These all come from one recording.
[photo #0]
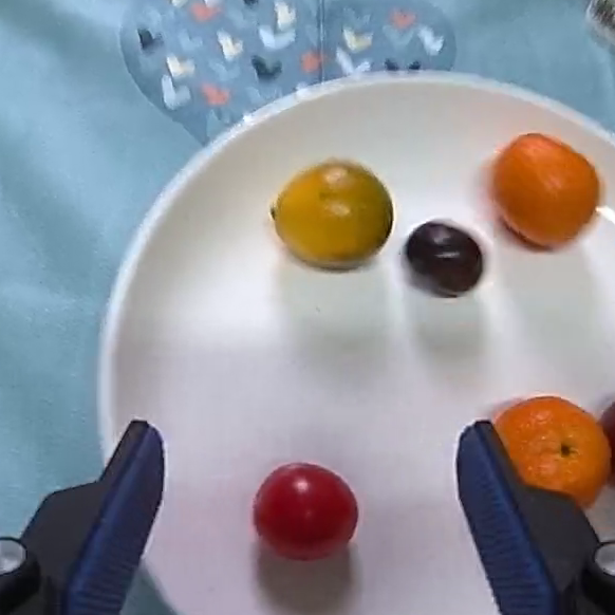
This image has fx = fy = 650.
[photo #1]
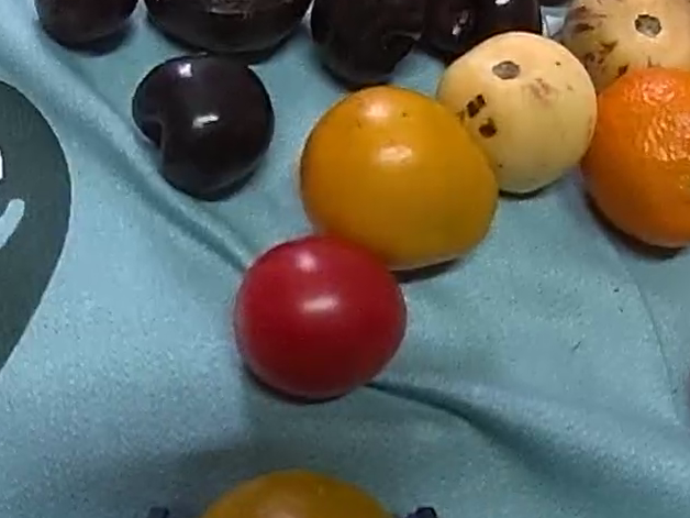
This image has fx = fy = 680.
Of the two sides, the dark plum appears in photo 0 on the right.
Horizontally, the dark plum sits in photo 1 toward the left.
